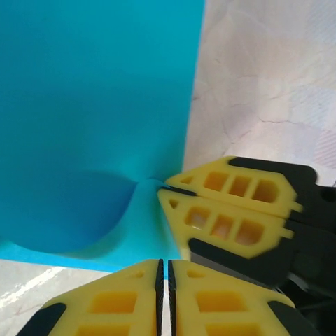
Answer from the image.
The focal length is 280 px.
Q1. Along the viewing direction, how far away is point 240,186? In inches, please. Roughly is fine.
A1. Roughly 5 in

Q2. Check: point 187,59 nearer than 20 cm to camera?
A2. Yep

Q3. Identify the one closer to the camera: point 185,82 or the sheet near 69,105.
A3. The sheet near 69,105

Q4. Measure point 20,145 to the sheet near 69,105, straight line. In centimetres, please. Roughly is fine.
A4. Roughly 2 cm

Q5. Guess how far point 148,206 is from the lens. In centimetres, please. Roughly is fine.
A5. Roughly 14 cm

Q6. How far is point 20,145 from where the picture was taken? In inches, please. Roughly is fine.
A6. Roughly 3 in

